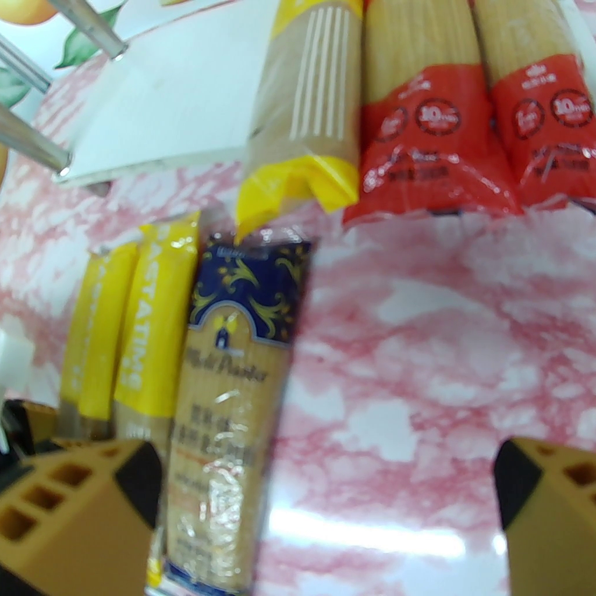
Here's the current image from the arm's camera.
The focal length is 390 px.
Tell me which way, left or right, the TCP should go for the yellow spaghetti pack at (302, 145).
left
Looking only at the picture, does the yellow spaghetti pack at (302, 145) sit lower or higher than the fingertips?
higher
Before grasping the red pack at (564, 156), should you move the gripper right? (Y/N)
Y
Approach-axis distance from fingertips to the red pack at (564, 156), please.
~8.8 cm
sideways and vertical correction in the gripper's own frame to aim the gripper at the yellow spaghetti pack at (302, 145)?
left 1.3 cm, up 6.2 cm
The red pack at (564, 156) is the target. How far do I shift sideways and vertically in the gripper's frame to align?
right 10.0 cm, up 7.0 cm
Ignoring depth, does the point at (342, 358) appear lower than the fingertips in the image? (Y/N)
N
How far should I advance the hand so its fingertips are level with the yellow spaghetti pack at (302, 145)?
~11.8 cm
